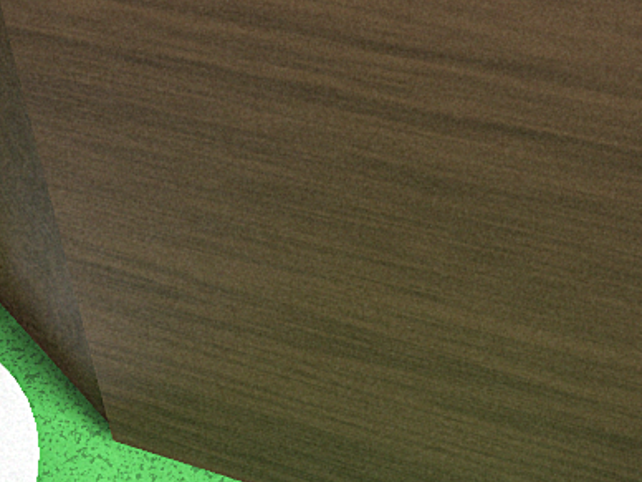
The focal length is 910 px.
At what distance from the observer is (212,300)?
43.2cm

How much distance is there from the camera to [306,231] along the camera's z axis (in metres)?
0.380

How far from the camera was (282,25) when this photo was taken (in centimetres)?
31.5

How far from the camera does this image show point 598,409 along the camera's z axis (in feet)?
1.315

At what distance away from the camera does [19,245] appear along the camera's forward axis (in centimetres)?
52.6

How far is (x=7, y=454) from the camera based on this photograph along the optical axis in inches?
21.42

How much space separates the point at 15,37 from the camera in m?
0.356

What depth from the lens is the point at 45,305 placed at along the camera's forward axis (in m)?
0.549
